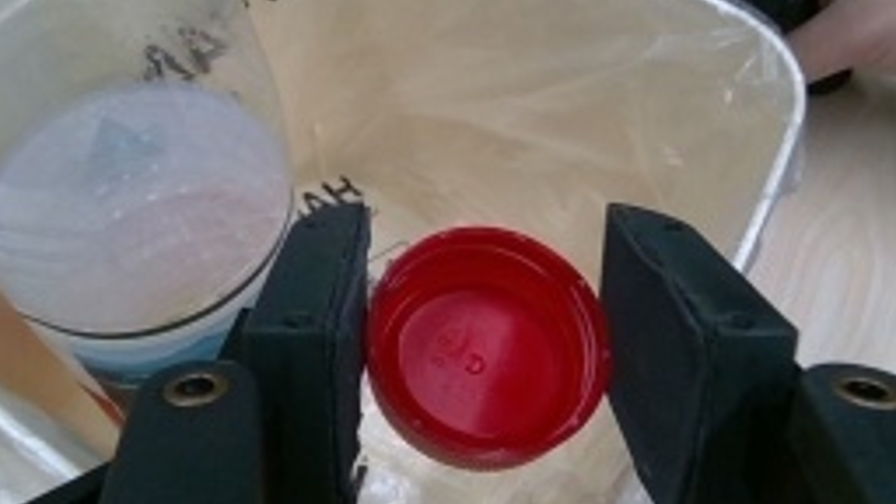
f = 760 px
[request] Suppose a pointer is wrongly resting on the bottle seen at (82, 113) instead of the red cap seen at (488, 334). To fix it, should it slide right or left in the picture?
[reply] right
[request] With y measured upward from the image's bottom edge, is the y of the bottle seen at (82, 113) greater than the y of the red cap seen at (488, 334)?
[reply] yes
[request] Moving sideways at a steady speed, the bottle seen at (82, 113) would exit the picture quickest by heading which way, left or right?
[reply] left
